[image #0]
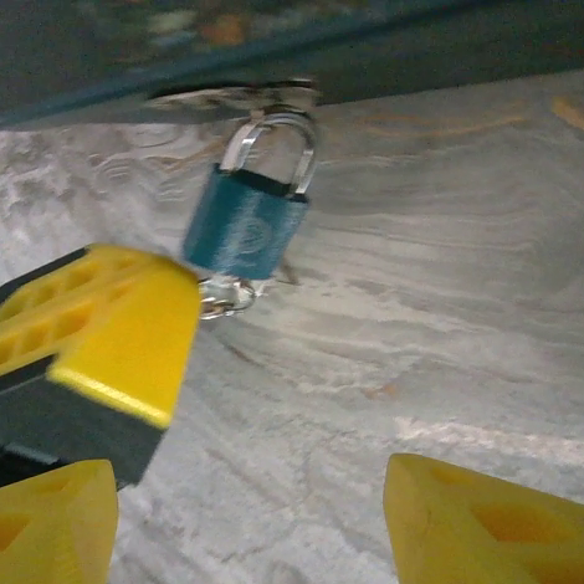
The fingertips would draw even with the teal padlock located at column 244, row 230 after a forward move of 1.7 inches.
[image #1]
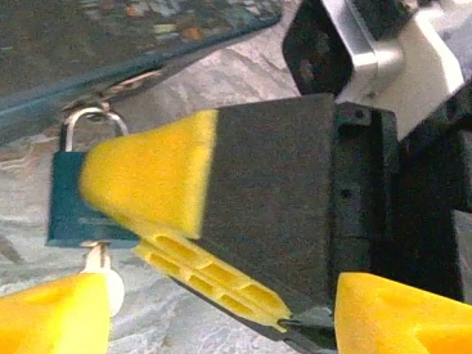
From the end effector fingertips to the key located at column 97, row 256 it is 1.9 inches.
